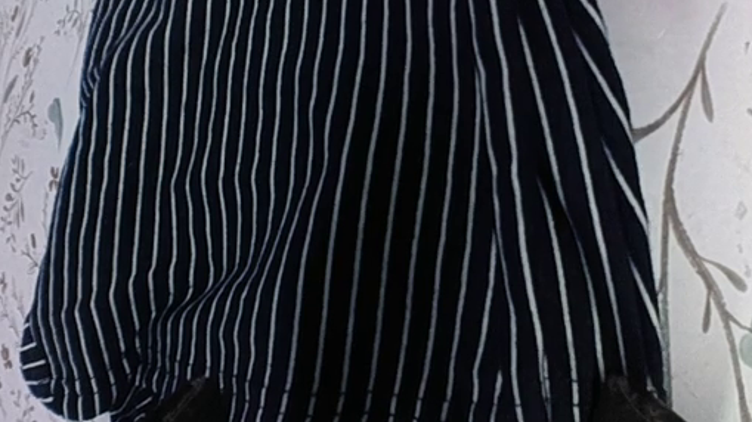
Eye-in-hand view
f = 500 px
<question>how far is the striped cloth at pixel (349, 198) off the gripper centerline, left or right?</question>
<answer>Left: 15 mm.</answer>
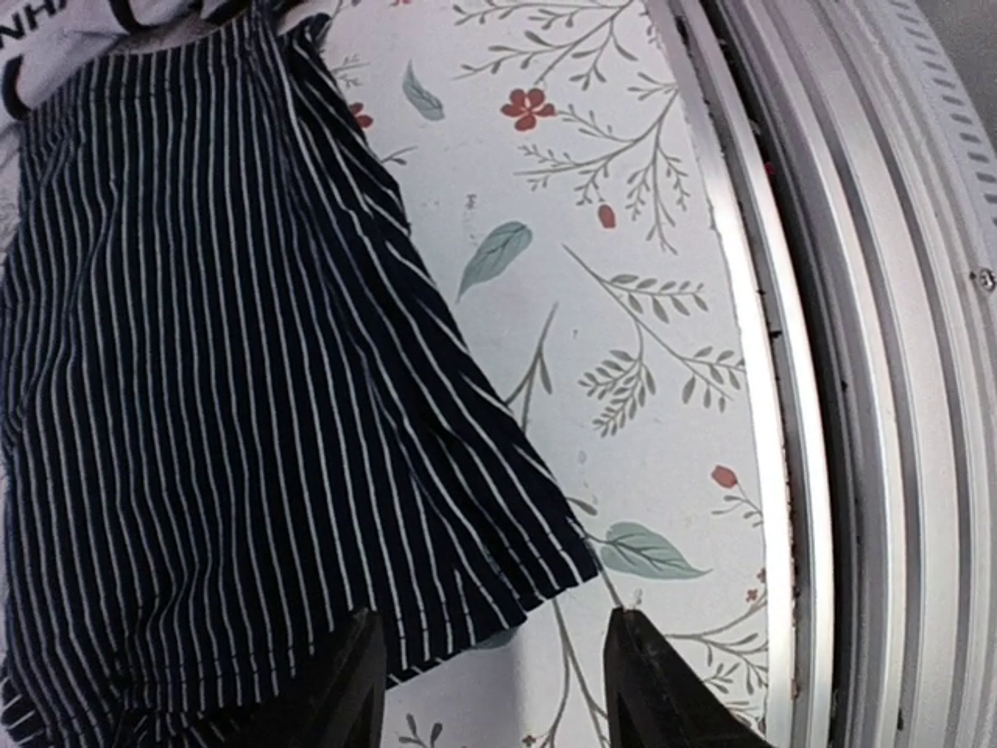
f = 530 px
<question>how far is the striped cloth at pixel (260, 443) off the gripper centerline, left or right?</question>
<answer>Left: 68 mm.</answer>
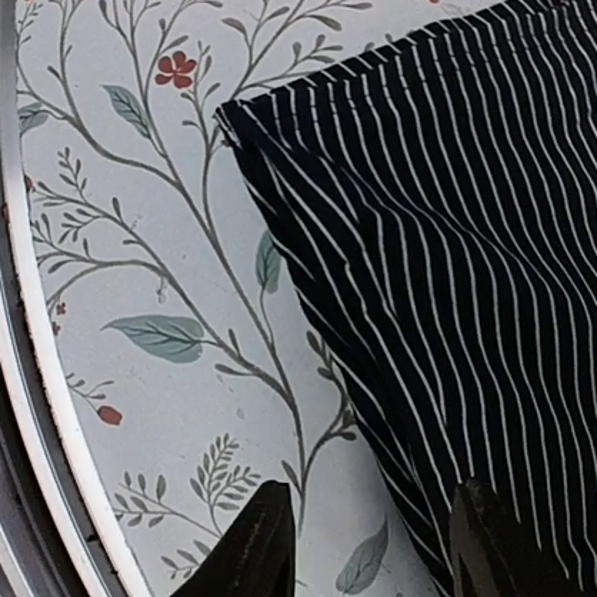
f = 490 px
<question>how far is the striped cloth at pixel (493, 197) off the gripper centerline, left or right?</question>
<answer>Right: 42 mm.</answer>
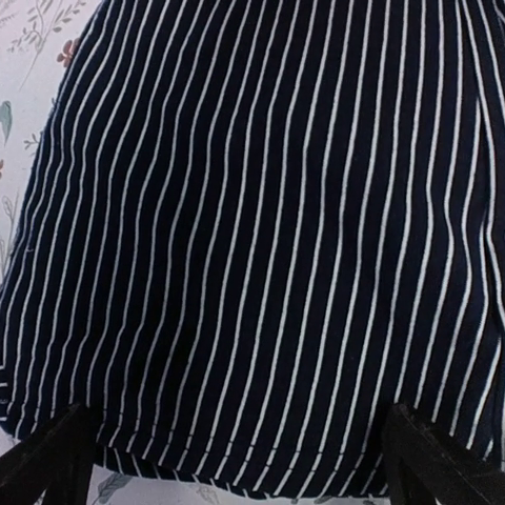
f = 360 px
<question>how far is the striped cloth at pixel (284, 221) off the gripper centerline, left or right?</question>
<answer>Right: 13 mm.</answer>
